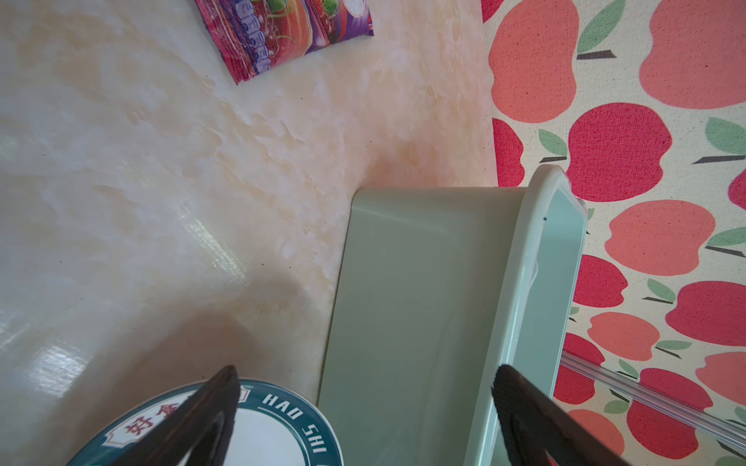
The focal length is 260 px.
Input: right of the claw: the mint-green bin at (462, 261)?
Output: yes
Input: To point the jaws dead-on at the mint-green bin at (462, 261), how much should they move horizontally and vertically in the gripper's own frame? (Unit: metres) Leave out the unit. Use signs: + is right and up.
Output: [0.077, -0.025]
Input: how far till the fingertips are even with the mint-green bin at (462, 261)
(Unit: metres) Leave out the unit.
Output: 0.109
